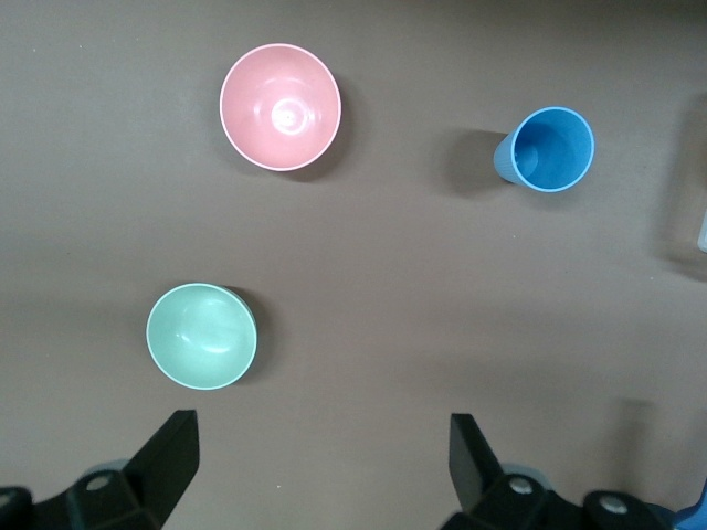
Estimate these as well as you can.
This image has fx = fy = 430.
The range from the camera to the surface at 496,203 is 537mm.
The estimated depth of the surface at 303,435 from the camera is 592mm.
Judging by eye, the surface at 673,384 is 570mm from the camera.
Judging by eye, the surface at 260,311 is 566mm from the camera.
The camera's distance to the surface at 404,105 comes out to 521mm.
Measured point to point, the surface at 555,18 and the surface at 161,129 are 495mm apart.
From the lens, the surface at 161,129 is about 530mm away.
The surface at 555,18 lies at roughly 502mm from the camera.
